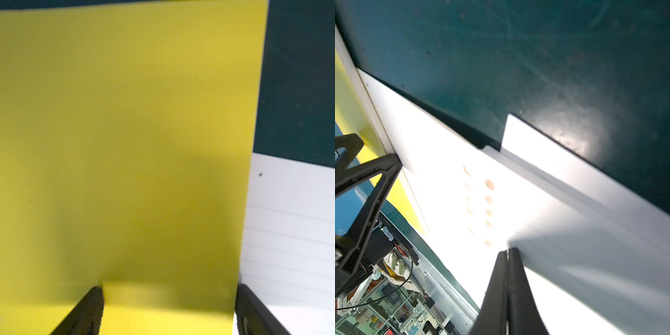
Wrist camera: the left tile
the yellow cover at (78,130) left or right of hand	Left
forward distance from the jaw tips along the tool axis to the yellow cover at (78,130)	1.9 cm
